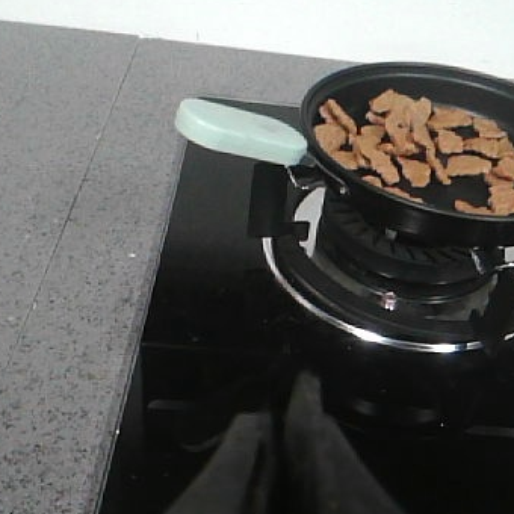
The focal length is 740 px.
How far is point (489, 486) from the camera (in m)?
0.338
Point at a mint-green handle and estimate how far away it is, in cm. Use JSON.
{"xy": [212, 126], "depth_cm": 31.4}
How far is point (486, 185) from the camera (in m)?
0.402
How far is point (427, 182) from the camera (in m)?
0.399
